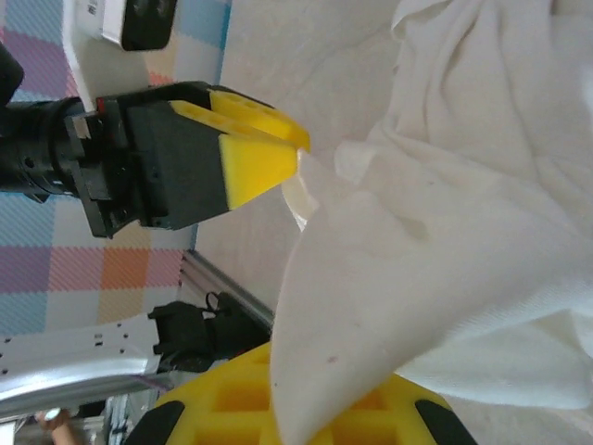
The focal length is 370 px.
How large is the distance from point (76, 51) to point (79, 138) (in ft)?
0.13

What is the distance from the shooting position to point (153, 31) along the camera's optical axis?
178 mm

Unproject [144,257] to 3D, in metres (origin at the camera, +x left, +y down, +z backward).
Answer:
(0.307, 0.069, -0.753)

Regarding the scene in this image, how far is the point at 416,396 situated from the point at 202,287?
2.215 ft

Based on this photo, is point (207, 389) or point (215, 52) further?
point (215, 52)

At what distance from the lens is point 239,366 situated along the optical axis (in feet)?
0.25

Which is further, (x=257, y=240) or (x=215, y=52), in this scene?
(x=215, y=52)

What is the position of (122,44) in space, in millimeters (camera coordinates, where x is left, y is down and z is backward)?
(77, -82, -165)

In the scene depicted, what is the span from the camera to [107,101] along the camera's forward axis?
16.2cm

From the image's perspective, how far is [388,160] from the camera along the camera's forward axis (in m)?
0.24

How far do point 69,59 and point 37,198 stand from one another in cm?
9.8

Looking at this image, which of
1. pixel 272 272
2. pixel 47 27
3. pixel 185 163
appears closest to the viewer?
pixel 185 163

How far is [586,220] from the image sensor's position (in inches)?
7.51

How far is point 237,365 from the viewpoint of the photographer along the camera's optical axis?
0.08m

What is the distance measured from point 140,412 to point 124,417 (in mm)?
183

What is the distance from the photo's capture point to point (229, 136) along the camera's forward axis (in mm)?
154

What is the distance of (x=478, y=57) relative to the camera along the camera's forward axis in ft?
0.75

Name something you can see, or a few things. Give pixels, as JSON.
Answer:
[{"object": "shirt", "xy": [398, 278]}]
